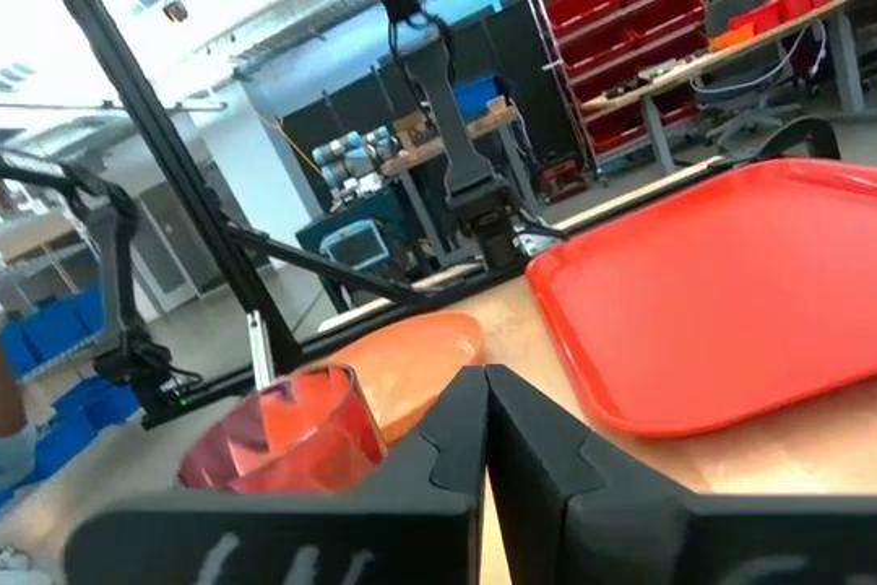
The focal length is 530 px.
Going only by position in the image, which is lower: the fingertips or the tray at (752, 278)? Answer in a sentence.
The fingertips are lower in the image.
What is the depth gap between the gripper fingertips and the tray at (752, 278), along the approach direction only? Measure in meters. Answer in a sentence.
The approach-axis offset between the TCP and the tray at (752, 278) is 0.336 meters.
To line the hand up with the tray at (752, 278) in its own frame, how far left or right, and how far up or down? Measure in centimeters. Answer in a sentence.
The sideways and vertical offset from the gripper's axis to the tray at (752, 278) is 27.0 centimeters right and 9.0 centimeters down.
